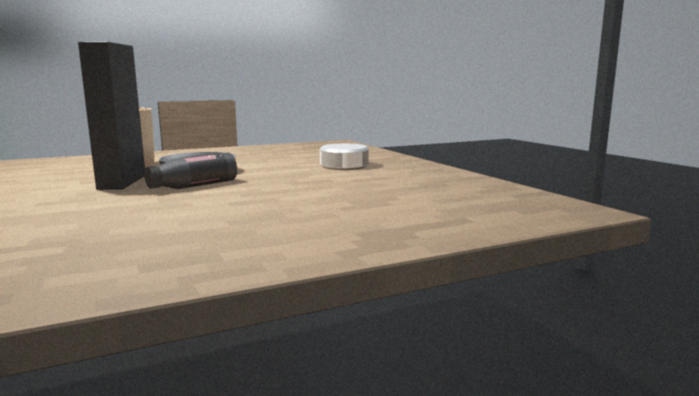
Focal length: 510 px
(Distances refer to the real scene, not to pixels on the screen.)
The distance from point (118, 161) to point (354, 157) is 36.1 centimeters.
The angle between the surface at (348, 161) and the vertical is 0°.
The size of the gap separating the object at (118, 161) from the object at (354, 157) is 28.7 centimeters.
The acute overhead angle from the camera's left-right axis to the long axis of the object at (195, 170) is 44°.
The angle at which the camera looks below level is 14°.
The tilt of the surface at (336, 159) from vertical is 0°.
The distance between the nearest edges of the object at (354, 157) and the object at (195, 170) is 16.8 centimeters.
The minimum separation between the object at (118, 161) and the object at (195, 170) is 4.0 centimeters.
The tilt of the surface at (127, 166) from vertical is 0°.
